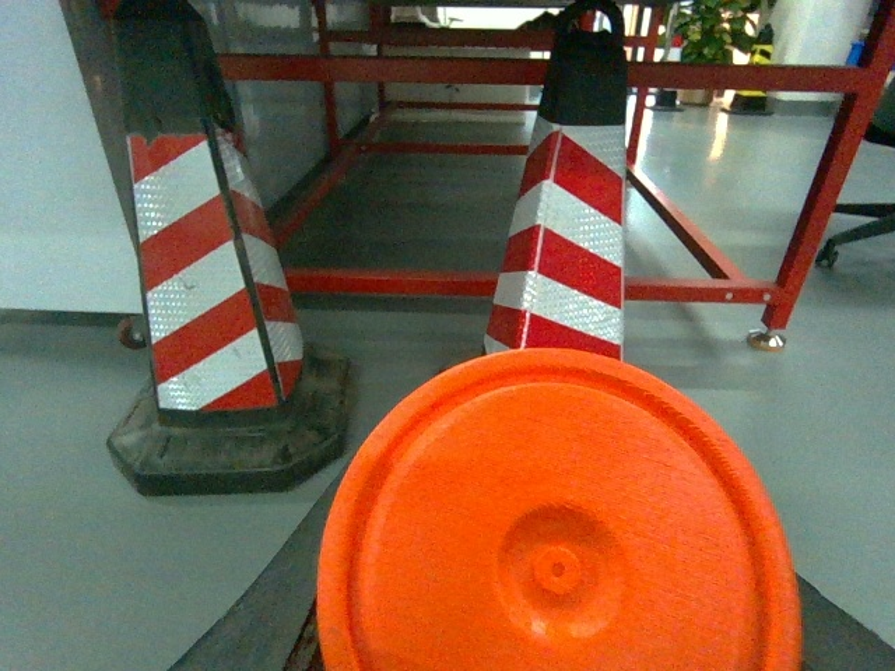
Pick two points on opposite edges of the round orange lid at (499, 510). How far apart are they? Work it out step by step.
Physical size ≈ 4.9 cm
Opposite edges: (332, 510), (772, 510)
Apparent size = 772 - 332 = 440 px
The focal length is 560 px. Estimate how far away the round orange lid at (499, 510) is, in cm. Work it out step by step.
Distance from the camera = focal length × physical size / apparent size = 560 × 4.9 / 440 = 6.2 cm
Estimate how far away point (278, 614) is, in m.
0.064
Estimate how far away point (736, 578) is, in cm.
6.1
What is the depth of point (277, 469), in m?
0.826
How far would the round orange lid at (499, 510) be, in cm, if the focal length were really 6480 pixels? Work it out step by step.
Distance from the camera = focal length × physical size / apparent size = 6480 × 4.9 / 440 = 72.2 cm
